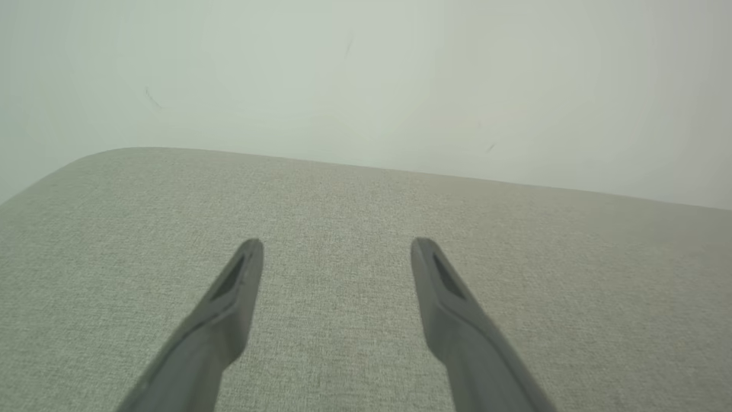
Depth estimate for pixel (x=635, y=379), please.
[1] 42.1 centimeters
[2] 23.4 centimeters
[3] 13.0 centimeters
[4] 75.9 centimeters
[2] 23.4 centimeters
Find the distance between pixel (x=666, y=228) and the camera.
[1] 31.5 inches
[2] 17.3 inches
[2] 17.3 inches
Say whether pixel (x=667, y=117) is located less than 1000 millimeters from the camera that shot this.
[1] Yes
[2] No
[1] Yes
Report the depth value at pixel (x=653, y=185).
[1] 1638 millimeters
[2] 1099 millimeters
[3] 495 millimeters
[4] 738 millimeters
[4] 738 millimeters
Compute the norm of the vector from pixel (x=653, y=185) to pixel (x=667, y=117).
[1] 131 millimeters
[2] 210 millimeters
[1] 131 millimeters
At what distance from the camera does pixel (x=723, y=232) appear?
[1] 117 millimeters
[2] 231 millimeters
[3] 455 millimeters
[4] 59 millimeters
[3] 455 millimeters
